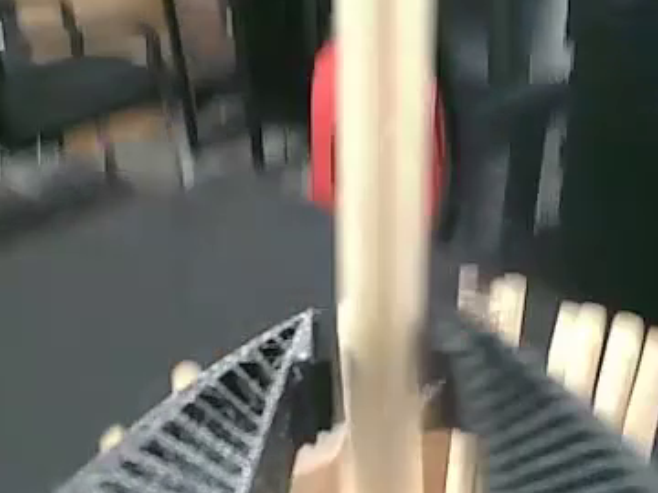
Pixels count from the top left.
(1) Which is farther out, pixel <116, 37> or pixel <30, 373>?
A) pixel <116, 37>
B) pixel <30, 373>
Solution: A
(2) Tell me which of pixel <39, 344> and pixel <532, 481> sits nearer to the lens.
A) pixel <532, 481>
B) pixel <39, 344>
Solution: A
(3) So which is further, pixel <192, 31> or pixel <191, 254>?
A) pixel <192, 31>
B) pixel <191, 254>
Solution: A
